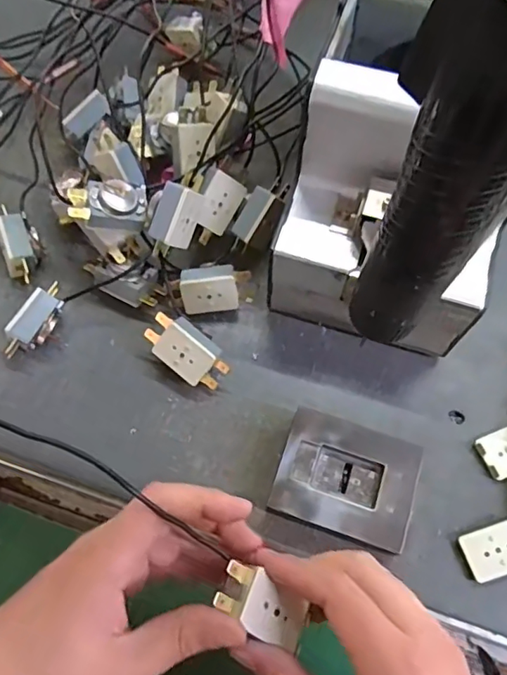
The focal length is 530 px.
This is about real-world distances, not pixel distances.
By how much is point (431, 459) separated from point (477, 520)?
0.045m

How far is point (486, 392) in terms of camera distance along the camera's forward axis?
0.361 meters

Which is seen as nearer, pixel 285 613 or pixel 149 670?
pixel 149 670

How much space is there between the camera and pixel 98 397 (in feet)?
1.178

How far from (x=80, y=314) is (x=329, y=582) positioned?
0.252 meters

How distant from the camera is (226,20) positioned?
1.425 feet

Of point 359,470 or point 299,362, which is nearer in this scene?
point 359,470

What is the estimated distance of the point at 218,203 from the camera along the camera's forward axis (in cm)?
36.7

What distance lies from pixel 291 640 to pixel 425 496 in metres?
0.136

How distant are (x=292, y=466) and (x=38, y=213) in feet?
0.926

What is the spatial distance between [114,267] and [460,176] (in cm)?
26.5

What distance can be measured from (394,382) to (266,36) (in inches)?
10.21

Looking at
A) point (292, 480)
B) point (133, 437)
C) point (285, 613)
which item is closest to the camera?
point (285, 613)

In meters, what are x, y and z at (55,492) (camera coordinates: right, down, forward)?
(-0.138, 0.109, 0.362)

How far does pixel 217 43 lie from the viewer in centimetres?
44.2

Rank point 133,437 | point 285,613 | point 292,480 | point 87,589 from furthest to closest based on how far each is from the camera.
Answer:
point 133,437 → point 292,480 → point 285,613 → point 87,589

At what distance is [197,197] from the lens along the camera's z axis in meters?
0.352

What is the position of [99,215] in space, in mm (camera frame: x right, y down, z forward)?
(-101, -80, 344)

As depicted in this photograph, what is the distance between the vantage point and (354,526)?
0.998 ft

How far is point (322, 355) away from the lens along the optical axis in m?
0.371

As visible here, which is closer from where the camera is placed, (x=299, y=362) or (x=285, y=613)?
(x=285, y=613)

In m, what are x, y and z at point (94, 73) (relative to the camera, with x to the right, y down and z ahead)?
(-0.136, -0.226, 0.454)

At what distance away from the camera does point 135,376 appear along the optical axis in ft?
1.189
